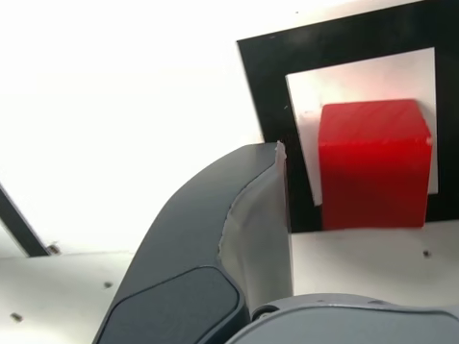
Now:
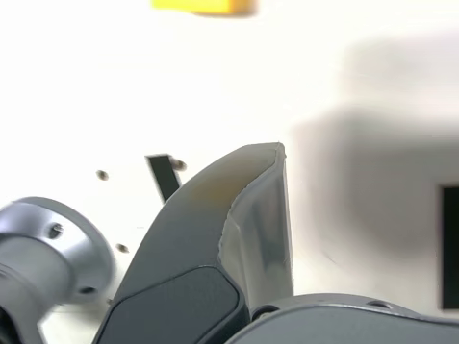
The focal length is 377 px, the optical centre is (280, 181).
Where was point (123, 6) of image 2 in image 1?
out of view
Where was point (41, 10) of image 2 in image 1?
out of view
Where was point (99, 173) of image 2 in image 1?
out of view
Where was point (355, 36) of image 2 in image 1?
out of view
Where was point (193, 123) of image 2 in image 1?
out of view
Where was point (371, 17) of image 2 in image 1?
out of view
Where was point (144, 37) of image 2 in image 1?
out of view
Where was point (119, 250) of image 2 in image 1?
out of view
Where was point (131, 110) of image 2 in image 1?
out of view
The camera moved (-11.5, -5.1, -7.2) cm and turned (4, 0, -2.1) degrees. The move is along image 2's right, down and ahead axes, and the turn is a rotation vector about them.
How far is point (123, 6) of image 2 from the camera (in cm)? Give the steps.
In image 1: out of view, so can't triangulate
Estimated depth ≈ 21.7 cm
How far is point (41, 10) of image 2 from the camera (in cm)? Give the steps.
In image 1: out of view, so can't triangulate
Estimated depth ≈ 22.7 cm
